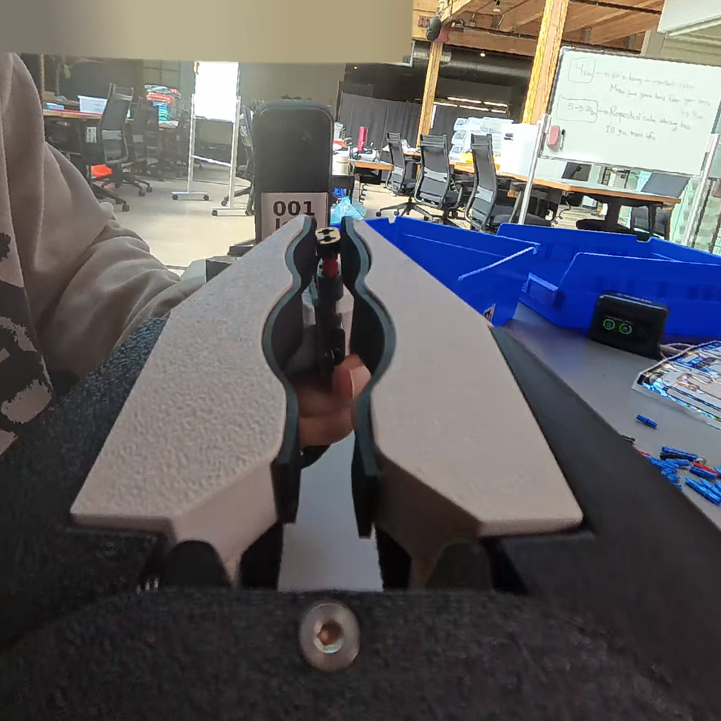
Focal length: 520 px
The actual distance between the surface at (x=711, y=413) and the surface at (x=221, y=397) is close to 528 mm.
In camera coordinates, the surface at (x=131, y=482) has a depth of 70 mm.
Measured from the camera, the farther of the surface at (x=221, y=397) and the surface at (x=653, y=428) is the surface at (x=653, y=428).
Relative to the surface at (x=655, y=129), the surface at (x=549, y=192) is further back by 650 mm.
